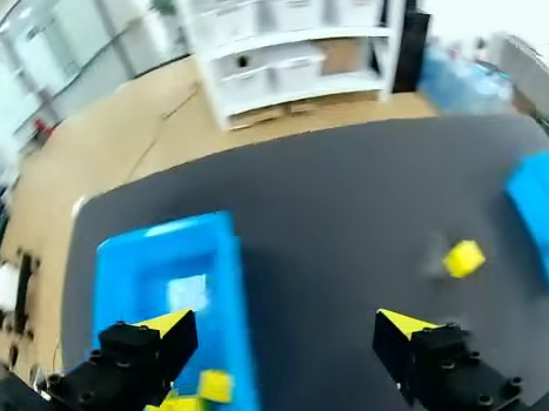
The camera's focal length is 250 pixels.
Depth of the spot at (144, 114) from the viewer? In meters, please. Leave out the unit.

1.836

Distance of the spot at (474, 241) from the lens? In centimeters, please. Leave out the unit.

25.5

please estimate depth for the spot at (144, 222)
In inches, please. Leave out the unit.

13.3

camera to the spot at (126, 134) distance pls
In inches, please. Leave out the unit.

68.0

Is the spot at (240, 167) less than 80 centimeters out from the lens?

yes

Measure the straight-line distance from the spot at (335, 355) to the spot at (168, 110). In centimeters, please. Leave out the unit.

203.5

